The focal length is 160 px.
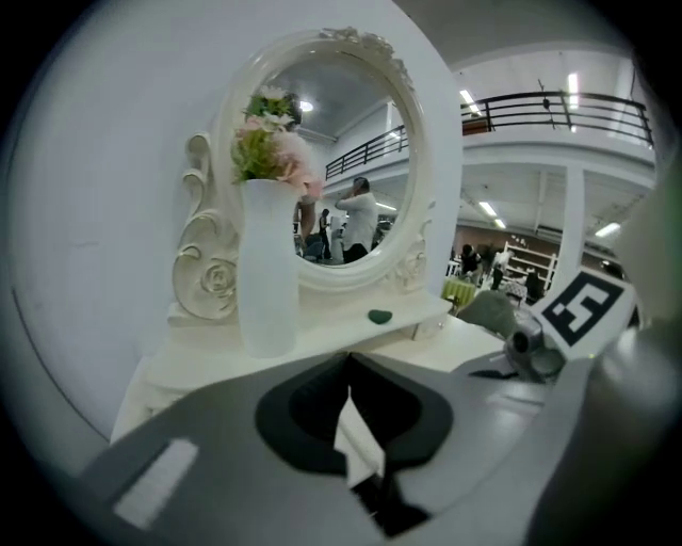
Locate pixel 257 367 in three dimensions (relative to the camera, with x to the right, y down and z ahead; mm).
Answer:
(-124, 133, 193)

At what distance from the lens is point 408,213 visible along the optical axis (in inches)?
17.48

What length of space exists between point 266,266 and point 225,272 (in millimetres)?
107

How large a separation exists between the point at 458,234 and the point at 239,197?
601.0 cm

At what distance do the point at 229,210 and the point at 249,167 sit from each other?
94 mm

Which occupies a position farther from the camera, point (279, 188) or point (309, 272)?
point (309, 272)

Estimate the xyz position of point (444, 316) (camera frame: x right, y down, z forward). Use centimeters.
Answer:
(31.3, 13.1, 44.4)

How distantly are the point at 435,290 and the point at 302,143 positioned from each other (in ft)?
2.621

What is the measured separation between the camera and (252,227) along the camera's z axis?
0.174m

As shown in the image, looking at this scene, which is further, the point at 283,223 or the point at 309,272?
the point at 309,272

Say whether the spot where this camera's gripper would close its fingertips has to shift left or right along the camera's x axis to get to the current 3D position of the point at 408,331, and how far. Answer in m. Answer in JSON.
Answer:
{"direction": "right", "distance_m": 0.183}

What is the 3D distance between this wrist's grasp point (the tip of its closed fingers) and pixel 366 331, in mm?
216

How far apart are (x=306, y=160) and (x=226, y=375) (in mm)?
299

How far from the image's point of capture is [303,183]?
0.640 feet

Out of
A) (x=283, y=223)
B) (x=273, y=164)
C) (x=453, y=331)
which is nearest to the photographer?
(x=273, y=164)

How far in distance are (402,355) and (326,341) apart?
0.218 metres

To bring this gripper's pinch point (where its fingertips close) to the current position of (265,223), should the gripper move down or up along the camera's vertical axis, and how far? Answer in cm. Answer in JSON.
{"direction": "up", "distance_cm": 11.5}

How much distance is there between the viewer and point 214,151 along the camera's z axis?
0.166 m

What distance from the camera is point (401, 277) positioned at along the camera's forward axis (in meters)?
0.484

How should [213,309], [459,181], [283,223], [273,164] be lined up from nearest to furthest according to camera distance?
[273,164], [283,223], [213,309], [459,181]

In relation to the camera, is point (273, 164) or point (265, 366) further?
point (265, 366)

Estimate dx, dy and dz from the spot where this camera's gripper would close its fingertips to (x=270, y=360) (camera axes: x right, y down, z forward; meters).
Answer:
(-0.117, 0.075, 0.098)

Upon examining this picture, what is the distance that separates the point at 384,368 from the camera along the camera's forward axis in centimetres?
7.9

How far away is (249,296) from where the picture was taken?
187mm

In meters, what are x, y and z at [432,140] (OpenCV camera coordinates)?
(0.290, -0.444, 0.399)

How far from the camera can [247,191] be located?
15.9cm

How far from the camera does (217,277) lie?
0.226 m
